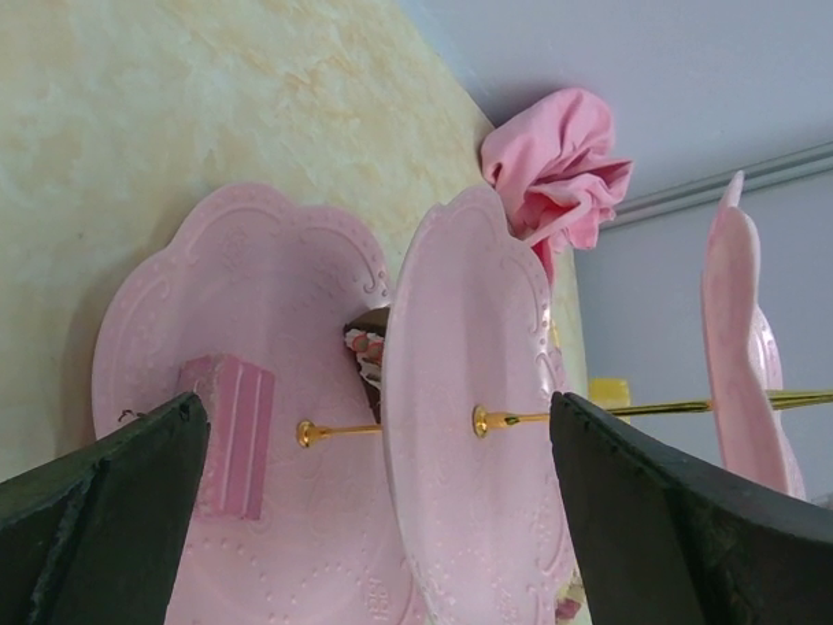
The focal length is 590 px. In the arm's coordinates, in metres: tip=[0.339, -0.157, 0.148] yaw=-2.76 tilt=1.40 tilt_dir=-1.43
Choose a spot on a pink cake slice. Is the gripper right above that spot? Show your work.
Pink cake slice: pixel (232, 384)
Where the gripper would land: (94, 464)
Gap right in the picture ≈ 0.037 m
Gap up in the picture ≈ 0.036 m
Picture right, in the arm's axes = (cos(yaw), sin(yaw)) = (cos(-2.76), sin(-2.76)) = (-0.928, -0.372)
Picture up, in the arm's axes = (-sin(yaw), cos(yaw)) = (0.372, -0.928)
Move = gap right × picture right + gap up × picture up = 0.037 × (-0.928, -0.372) + 0.036 × (0.372, -0.928) = (-0.021, -0.047) m
New position = tip + move = (0.339, -0.157) + (-0.021, -0.047) = (0.318, -0.204) m
Length of the move = √((-0.021)² + (-0.047)²) = 0.051 m
Lined up (within 0.02 m)? 0.051 ≥ 0.02, so no
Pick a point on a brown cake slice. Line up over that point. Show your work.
Brown cake slice: pixel (365, 332)
Where the gripper would land: (94, 464)
Gap right in the picture ≈ 0.143 m
Gap up in the picture ≈ 0.099 m
Picture right, in the arm's axes = (cos(yaw), sin(yaw)) = (cos(-2.76), sin(-2.76)) = (-0.928, -0.372)
Picture up, in the arm's axes = (-sin(yaw), cos(yaw)) = (0.372, -0.928)
Move = gap right × picture right + gap up × picture up = 0.143 × (-0.928, -0.372) + 0.099 × (0.372, -0.928) = (-0.096, -0.145) m
New position = tip + move = (0.339, -0.157) + (-0.096, -0.145) = (0.243, -0.302) m
Length of the move = √((-0.096)² + (-0.145)²) = 0.174 m
Lined up before the move (within 0.02 m)? 0.174 ≥ 0.02, so no
